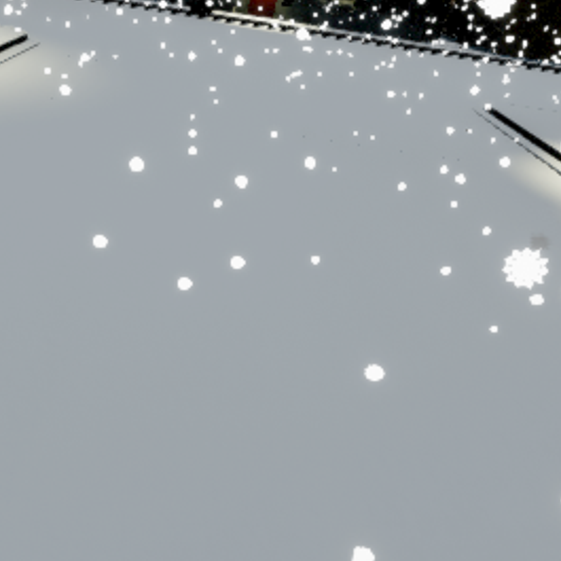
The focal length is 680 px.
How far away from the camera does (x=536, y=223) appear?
1371 cm

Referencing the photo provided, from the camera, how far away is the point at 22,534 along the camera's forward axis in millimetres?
4400

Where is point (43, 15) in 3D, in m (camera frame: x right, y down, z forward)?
(-10.11, -10.98, 28.84)

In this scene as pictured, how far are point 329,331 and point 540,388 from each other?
2.40 m

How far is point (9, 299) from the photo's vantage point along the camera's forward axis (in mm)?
7314

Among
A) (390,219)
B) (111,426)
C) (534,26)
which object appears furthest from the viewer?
(534,26)

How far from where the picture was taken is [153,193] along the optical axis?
11371 millimetres

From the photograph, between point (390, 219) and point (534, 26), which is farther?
point (534, 26)

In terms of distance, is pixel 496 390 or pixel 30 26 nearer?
pixel 496 390

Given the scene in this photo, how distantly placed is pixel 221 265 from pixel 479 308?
11.6 ft

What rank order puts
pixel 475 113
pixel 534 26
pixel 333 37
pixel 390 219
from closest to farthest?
pixel 390 219, pixel 475 113, pixel 333 37, pixel 534 26

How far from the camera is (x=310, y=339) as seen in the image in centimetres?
783

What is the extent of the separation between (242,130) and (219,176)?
394 centimetres

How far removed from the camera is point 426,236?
468 inches

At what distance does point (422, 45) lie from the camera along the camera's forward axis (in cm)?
3951

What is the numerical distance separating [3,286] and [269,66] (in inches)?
799

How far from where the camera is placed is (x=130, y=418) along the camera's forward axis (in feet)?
19.2

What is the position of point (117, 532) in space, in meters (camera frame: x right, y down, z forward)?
(-1.18, 1.83, 4.62)

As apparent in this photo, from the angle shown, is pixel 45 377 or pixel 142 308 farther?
pixel 142 308

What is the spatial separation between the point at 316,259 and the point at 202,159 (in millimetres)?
5526

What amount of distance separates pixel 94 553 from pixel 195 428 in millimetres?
1690

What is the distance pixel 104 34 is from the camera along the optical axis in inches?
1052

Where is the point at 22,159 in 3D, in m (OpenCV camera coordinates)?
(-4.58, -2.08, 11.73)
